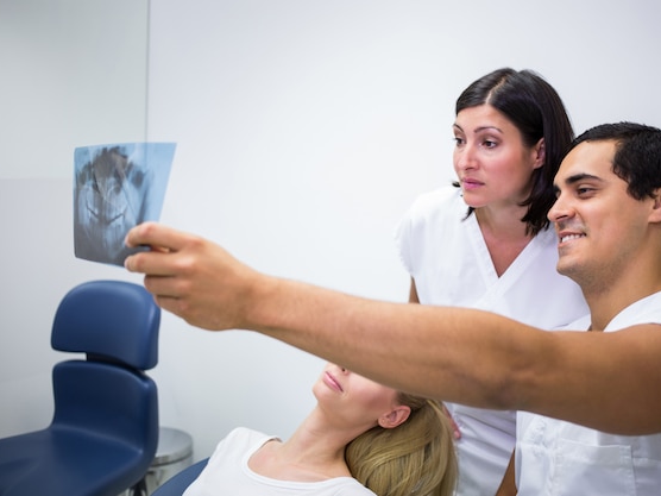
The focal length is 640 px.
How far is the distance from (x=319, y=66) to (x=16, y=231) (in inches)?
49.1

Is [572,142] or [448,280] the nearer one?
[572,142]

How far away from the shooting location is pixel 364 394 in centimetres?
141

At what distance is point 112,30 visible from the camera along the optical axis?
253 cm

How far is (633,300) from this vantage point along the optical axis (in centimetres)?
113

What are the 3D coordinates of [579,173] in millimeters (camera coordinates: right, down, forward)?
(466, -140, 1185)

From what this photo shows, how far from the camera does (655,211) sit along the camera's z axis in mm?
1108

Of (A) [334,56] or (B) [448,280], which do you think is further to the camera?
(A) [334,56]

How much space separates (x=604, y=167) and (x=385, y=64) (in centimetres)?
131

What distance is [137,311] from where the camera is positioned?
2085mm

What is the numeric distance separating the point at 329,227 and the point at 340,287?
238 millimetres

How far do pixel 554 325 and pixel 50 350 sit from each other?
73.5 inches

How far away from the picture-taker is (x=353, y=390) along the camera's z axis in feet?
4.65

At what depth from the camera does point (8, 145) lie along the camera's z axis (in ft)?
7.01

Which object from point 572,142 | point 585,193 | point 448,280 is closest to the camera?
point 585,193

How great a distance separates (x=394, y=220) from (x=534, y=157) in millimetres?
935

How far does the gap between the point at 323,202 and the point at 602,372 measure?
182 cm

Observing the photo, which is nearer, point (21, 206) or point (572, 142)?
point (572, 142)

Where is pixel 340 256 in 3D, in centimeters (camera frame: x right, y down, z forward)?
(4, 3, 250)

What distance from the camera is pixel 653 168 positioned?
1.12 m

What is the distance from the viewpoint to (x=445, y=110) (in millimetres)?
2226

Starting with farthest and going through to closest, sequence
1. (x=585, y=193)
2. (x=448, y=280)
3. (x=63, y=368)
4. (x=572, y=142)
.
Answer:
(x=63, y=368) → (x=448, y=280) → (x=572, y=142) → (x=585, y=193)

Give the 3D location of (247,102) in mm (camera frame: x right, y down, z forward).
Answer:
(-341, -599, 2645)
